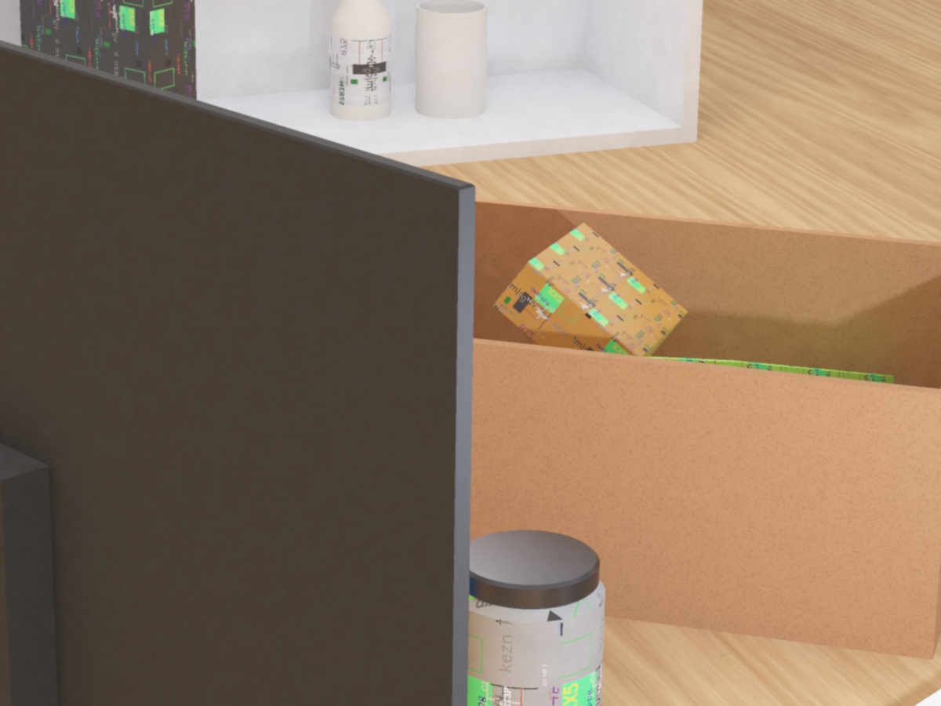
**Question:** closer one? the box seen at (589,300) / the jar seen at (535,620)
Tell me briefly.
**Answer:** Pretty sure it's the jar.

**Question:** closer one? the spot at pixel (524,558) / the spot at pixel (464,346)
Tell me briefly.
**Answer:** Pretty sure it's the spot at pixel (464,346).

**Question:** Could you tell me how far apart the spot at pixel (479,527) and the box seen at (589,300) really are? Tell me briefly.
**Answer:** Straight line: 0.17 m.

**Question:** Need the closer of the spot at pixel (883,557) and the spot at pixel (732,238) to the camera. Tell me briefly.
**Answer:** The spot at pixel (883,557) is nearer the lens.

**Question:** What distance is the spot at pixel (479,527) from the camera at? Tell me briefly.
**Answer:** Somewhere near 1.75 m.

